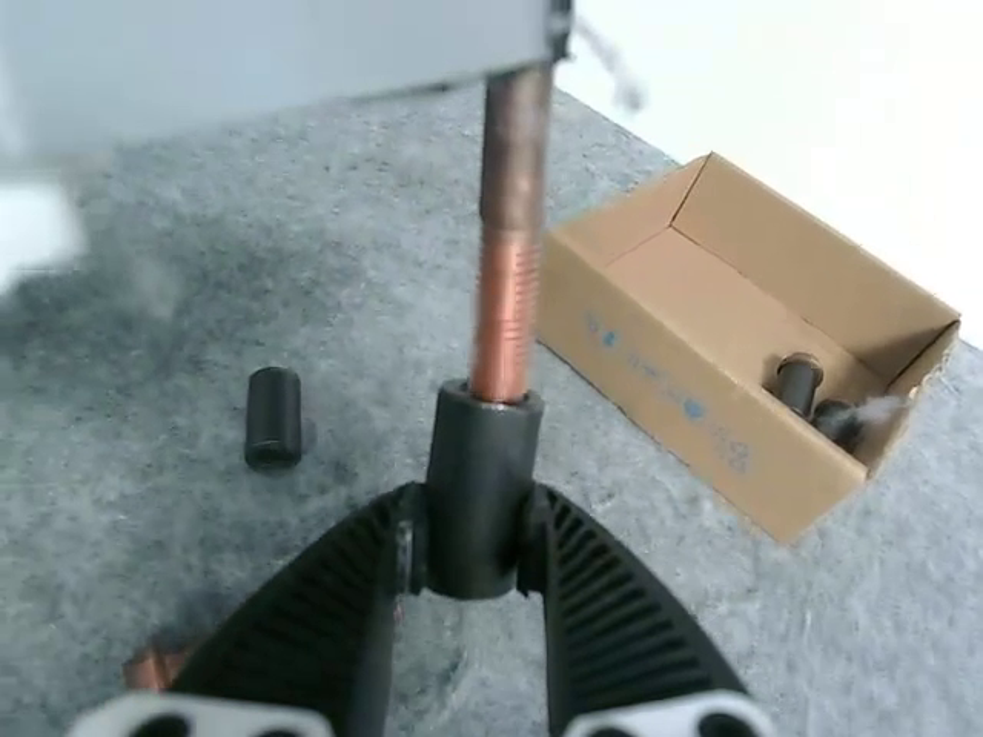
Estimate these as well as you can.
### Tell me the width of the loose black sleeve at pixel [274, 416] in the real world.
1.8 cm

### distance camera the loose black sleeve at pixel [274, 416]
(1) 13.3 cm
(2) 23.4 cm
2

